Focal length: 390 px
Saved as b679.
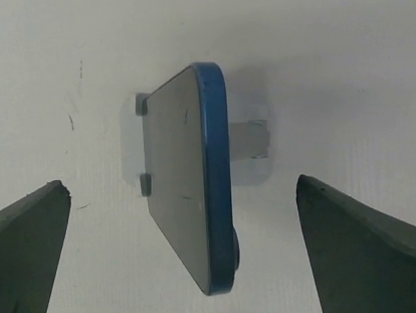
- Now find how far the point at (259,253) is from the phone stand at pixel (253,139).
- Straight line: 8.5cm.
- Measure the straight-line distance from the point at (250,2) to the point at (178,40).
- Estimated: 5.8cm.
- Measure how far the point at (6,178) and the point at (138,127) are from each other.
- The distance is about 13.1cm.
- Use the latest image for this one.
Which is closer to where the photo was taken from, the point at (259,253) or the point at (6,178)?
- The point at (259,253) is the nearer one.
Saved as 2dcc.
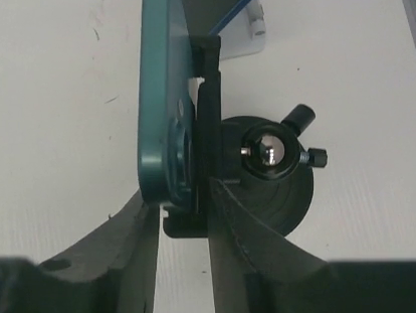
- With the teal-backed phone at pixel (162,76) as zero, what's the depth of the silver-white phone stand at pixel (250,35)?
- Something like 26.2cm.
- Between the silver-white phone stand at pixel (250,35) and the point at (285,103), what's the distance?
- Straight line: 7.1cm.
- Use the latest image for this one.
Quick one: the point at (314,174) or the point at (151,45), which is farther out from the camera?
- The point at (314,174) is the more distant one.
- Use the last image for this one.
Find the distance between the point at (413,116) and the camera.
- Close to 35.2cm.
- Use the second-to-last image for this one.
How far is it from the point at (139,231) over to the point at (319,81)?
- About 17.0cm, straight-line.
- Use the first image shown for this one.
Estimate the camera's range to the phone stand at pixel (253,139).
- I'd estimate 24.9cm.
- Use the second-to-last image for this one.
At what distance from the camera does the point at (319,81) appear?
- Looks like 26.4cm.
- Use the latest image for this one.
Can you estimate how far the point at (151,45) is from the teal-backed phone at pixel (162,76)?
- Looks like 1.0cm.
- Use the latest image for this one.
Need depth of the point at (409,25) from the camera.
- Maybe 36.9cm.
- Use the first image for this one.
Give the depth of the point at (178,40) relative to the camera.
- 28.4cm from the camera.
